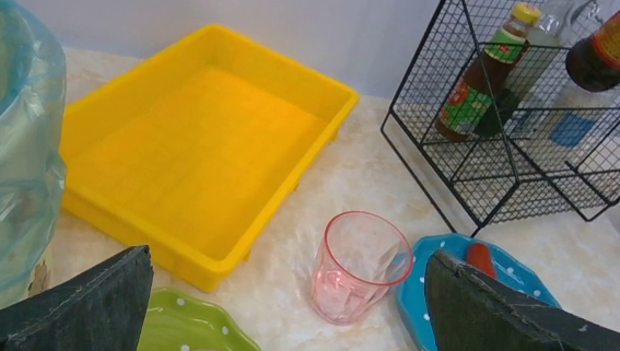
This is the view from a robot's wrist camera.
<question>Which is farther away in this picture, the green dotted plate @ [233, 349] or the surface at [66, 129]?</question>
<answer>the surface at [66, 129]</answer>
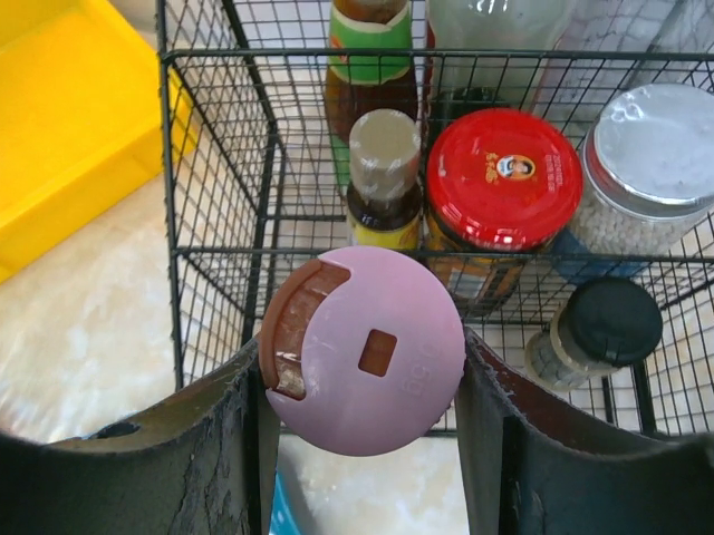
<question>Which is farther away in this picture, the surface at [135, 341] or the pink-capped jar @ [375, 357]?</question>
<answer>the surface at [135, 341]</answer>
